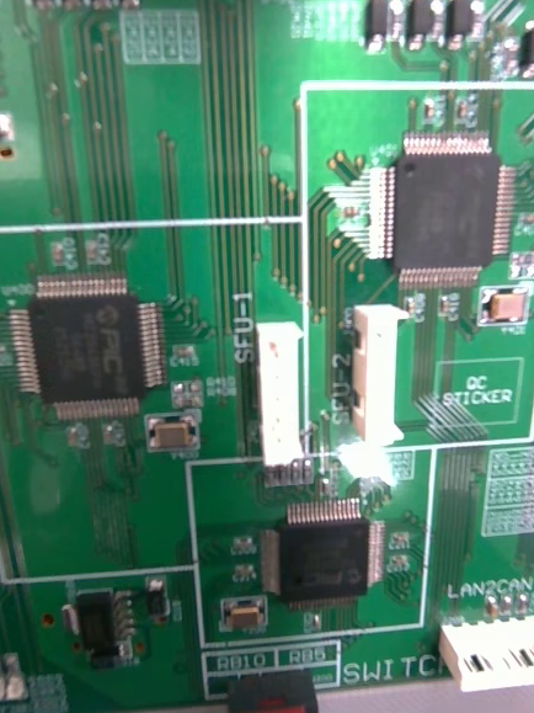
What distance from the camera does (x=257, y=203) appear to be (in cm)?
4.4

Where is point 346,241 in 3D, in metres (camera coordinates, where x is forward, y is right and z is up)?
(0.046, 0.007, 0.011)

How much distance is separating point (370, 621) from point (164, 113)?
5.8cm

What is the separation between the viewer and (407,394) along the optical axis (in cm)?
5.0

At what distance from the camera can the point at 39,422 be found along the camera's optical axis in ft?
0.15

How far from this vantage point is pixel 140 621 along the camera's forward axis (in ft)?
0.18

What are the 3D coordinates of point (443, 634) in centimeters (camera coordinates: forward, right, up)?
(5.7, 2.1, -3.4)

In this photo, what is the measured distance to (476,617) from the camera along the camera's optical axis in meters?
0.06

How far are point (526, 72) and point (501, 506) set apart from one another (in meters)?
0.04

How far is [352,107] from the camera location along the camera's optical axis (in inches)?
1.69

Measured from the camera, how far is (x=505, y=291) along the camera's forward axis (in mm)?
48

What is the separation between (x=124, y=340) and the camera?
0.148ft

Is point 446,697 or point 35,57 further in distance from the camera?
point 446,697

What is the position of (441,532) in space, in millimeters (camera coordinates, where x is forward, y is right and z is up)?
(54, 20, -20)

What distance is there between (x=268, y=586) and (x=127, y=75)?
2.07 inches

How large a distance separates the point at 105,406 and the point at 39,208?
0.02 meters

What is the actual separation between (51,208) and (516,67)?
43mm

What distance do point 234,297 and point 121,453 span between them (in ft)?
0.06

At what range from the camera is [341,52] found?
42 millimetres
